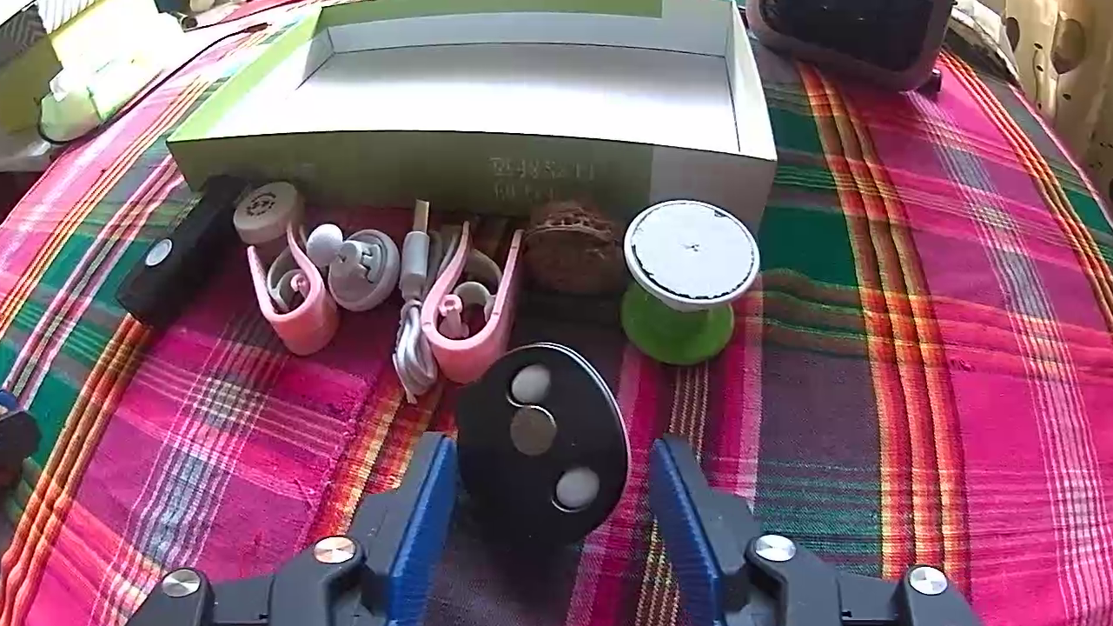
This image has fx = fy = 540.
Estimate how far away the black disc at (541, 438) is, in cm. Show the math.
Real span ≈ 4.5 cm
Edge pixels: (533, 344), (551, 544)
Span in the image = √((551 − 533)² + (544 − 344)²) = 201 px
Depth = focal length × real span / span in the image = 540 × 4.5 / 201 = 12.1 cm
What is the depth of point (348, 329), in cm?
16.0
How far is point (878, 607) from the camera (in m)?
0.062
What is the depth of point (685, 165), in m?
0.153
